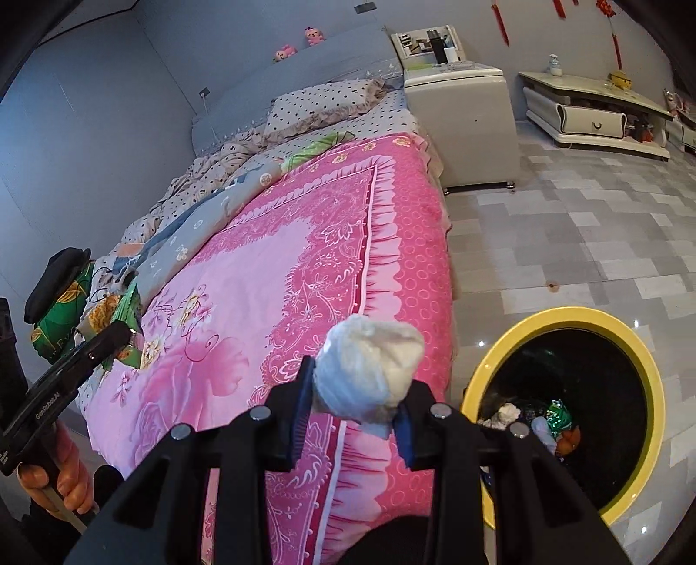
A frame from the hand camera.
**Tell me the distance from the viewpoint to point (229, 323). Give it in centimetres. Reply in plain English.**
Point (229, 323) sits about 41.9 cm away.

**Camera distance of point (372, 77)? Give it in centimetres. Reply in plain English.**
That's 133.4 cm.

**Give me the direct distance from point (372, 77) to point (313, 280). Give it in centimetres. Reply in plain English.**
It comes to 174.7 cm.

